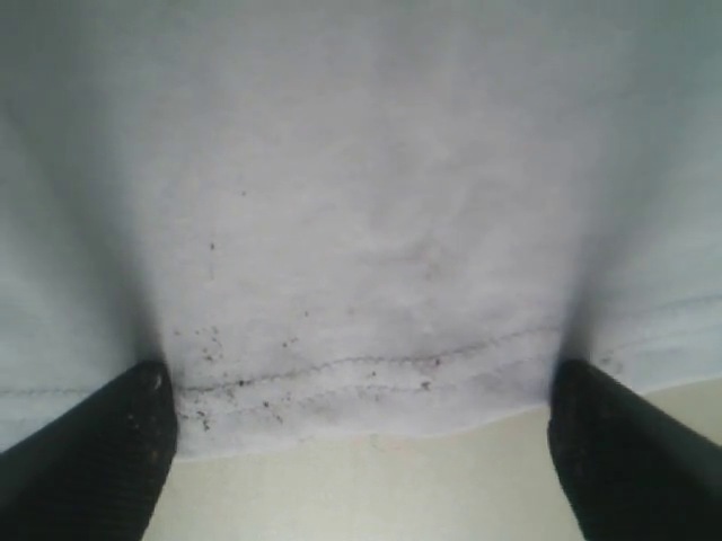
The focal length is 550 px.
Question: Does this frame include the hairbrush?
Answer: nope

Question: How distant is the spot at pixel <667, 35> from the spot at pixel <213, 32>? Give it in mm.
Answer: 72 millimeters

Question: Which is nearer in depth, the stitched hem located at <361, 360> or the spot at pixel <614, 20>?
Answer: the spot at pixel <614, 20>

